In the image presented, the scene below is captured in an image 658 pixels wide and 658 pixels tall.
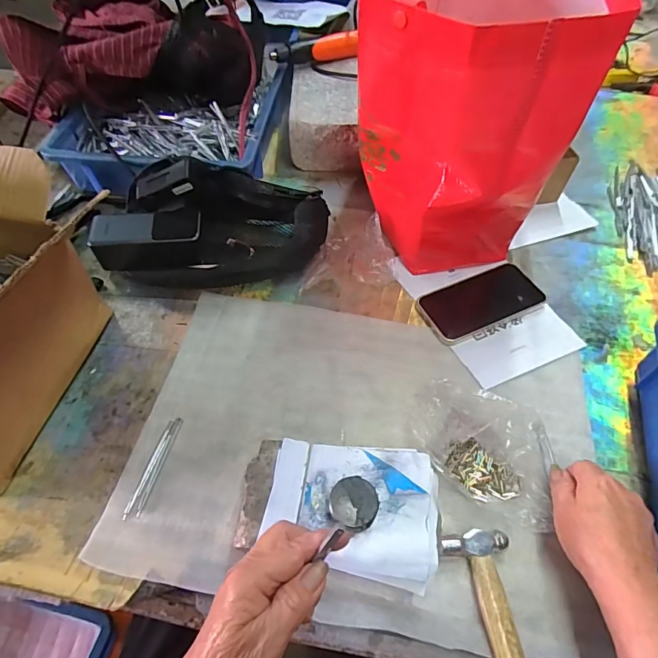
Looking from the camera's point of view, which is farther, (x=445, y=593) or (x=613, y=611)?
(x=445, y=593)

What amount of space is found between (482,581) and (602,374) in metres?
0.261

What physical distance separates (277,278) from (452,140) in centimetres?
25.4

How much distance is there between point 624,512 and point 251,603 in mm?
277

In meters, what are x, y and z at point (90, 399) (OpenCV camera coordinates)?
(-0.249, 0.074, 0.448)

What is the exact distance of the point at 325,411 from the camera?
440 mm

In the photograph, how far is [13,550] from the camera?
36.2cm

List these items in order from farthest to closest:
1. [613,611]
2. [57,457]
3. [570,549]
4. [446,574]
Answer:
[57,457] → [446,574] → [570,549] → [613,611]

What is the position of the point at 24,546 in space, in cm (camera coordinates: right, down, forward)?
(-25.9, 18.5, 36.5)

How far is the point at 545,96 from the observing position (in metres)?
0.360

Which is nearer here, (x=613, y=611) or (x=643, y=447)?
(x=613, y=611)

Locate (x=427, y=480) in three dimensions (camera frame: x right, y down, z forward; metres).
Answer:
(0.082, 0.126, 0.356)

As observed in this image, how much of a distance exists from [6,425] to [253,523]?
226 mm

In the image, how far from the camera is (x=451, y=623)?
0.336 metres

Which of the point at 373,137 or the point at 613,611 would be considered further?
the point at 373,137

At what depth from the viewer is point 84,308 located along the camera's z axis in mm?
435

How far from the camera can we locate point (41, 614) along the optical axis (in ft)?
1.809

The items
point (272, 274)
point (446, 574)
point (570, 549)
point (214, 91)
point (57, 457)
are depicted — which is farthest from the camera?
point (214, 91)

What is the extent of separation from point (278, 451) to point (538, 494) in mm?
239

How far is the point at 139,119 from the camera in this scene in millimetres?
592

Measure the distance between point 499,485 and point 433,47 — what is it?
0.380m

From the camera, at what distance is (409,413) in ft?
1.420

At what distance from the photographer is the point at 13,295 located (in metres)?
0.333
